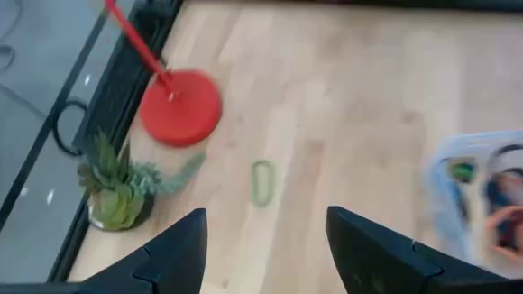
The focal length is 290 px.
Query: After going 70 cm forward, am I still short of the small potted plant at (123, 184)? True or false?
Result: false
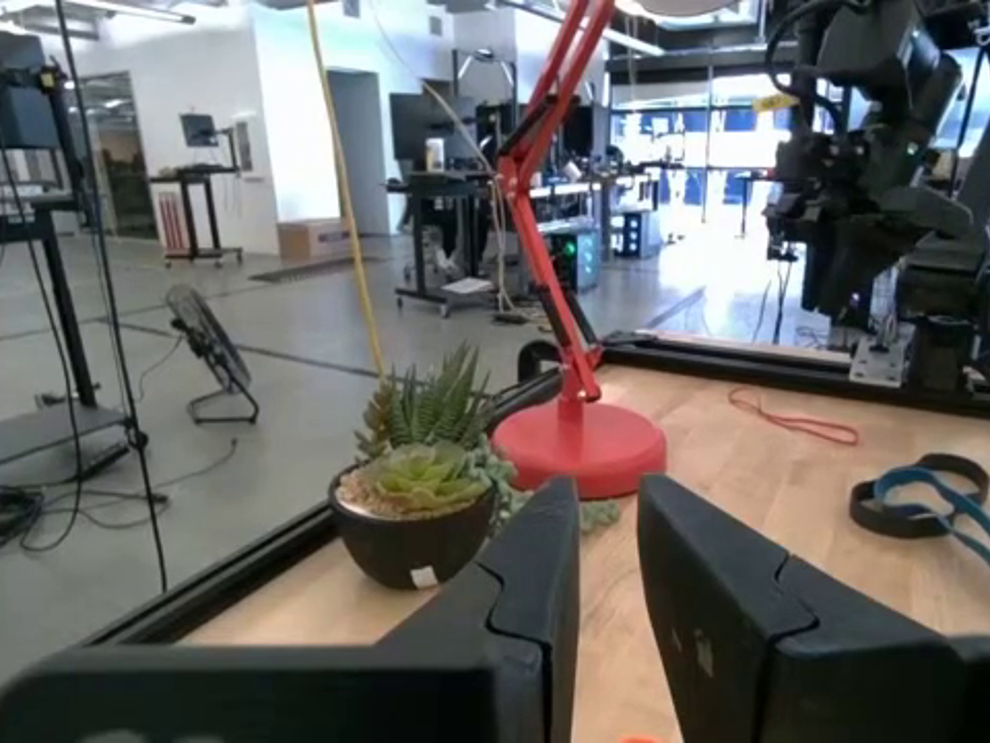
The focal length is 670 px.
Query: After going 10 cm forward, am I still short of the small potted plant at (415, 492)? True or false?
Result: true
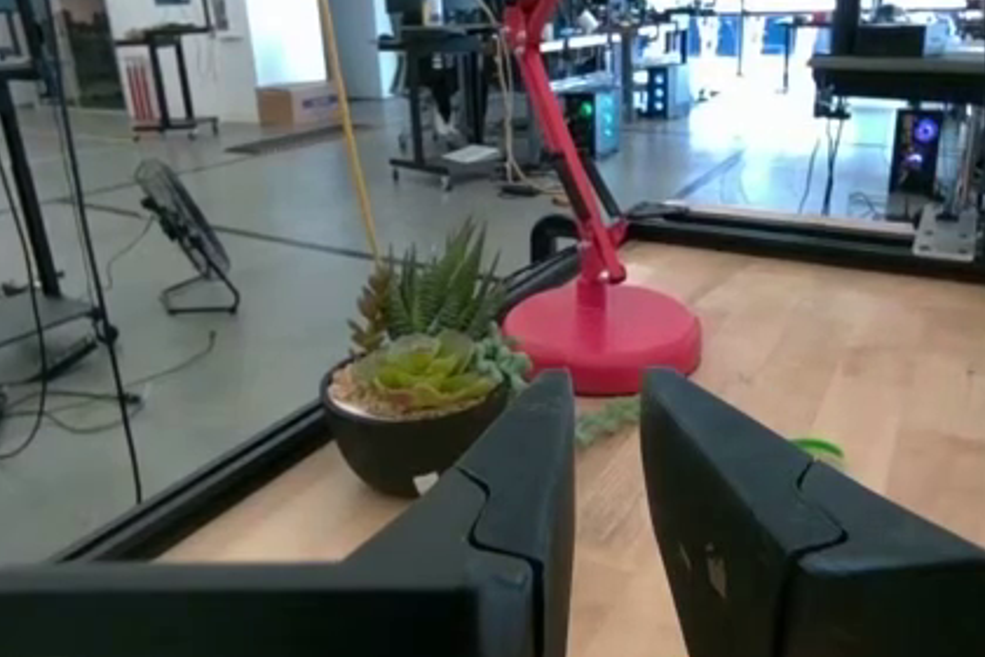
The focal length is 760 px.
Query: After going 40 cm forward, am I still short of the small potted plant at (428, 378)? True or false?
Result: false
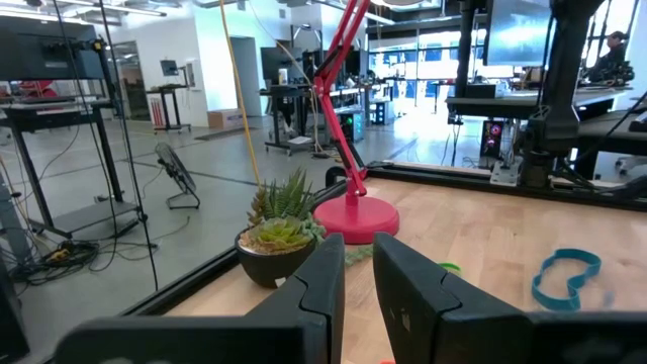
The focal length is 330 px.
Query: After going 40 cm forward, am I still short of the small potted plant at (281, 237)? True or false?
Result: false
